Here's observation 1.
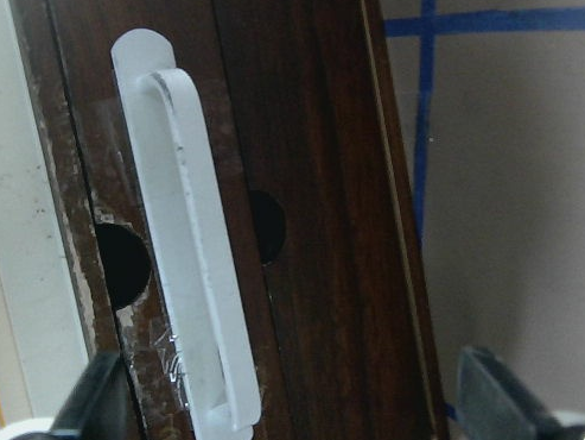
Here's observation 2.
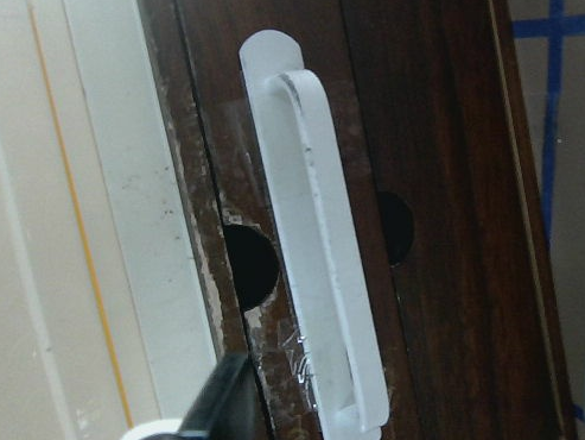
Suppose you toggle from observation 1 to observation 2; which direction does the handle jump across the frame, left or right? right
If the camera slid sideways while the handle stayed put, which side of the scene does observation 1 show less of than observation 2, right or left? left
